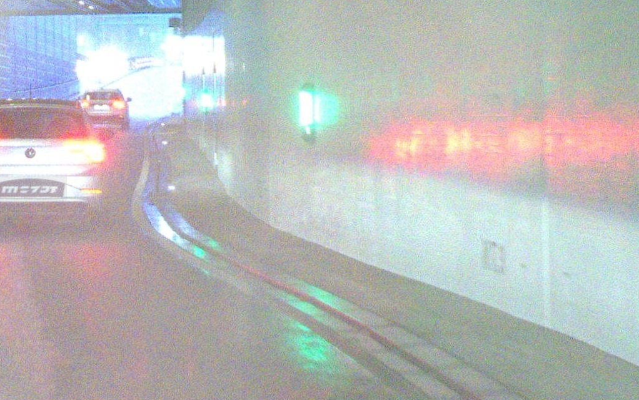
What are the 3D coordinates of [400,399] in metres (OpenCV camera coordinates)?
(0.41, 1.01, 10.97)

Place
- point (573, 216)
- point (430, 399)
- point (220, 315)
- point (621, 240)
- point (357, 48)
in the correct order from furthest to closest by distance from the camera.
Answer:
1. point (357, 48)
2. point (220, 315)
3. point (573, 216)
4. point (621, 240)
5. point (430, 399)

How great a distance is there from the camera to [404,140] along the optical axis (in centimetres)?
1750

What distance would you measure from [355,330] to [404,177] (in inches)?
131

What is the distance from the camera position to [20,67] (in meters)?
22.2

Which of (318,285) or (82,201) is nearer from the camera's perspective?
(318,285)

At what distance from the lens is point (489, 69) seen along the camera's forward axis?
14684 millimetres

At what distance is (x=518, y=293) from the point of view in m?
14.3

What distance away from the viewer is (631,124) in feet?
38.0

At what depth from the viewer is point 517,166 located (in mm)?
14120

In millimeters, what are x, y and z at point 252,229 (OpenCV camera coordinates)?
(-745, 324, 23651)

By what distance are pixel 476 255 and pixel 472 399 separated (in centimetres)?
432

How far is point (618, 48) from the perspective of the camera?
38.4 ft

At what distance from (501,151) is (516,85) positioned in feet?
1.81

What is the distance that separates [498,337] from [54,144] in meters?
9.62

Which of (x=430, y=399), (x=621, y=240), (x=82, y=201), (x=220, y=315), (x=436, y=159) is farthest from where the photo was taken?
(x=82, y=201)

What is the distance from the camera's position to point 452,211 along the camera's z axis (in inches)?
629

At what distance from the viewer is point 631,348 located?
1175cm

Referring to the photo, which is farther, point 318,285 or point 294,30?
point 294,30

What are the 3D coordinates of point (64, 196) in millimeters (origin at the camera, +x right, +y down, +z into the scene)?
(-2629, -37, 22026)

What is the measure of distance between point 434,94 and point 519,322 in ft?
9.62

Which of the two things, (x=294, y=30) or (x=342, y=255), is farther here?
(x=294, y=30)

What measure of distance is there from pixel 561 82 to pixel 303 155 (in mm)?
9195
